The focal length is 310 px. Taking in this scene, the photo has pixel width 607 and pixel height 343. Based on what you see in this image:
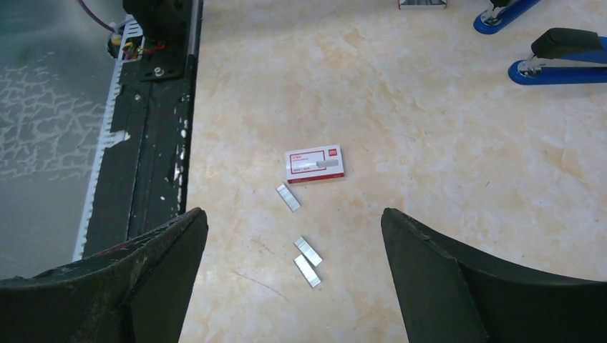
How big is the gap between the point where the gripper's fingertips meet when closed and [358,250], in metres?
0.212

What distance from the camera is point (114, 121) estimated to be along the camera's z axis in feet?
1.449

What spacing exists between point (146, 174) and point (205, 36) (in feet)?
0.822

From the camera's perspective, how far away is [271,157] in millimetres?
398

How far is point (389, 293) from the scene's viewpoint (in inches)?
12.59

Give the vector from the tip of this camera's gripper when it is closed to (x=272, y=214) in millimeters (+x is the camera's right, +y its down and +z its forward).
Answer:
(-33, 27, 219)

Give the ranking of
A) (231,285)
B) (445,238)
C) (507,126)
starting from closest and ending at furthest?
(445,238), (231,285), (507,126)

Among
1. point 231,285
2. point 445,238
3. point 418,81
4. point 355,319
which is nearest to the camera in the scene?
point 445,238

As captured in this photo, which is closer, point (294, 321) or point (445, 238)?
point (445, 238)

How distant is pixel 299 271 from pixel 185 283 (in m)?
0.230

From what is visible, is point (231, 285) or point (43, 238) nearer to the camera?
point (231, 285)

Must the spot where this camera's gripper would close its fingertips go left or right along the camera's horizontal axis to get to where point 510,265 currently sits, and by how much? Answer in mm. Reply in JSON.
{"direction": "right", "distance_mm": 58}

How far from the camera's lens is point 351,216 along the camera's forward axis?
356 millimetres

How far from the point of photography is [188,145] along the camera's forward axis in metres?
0.422

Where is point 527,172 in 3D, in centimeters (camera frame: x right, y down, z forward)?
(26.0, -0.1, 35.5)

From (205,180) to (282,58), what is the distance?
21.7cm

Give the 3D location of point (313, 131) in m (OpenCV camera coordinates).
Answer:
(0.012, -0.056, 0.408)

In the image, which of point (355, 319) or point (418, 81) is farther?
point (418, 81)

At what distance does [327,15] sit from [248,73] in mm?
163

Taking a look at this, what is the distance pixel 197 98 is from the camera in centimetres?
45.1

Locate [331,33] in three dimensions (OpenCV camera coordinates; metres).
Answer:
(0.043, -0.216, 0.474)

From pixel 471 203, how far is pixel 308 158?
0.193 metres

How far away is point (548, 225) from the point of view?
0.329m

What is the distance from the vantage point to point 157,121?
1.438 feet

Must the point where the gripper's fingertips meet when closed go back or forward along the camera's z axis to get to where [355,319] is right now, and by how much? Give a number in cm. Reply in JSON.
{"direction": "forward", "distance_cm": 16.4}

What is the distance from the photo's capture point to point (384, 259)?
13.13 inches

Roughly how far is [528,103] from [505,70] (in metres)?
0.057
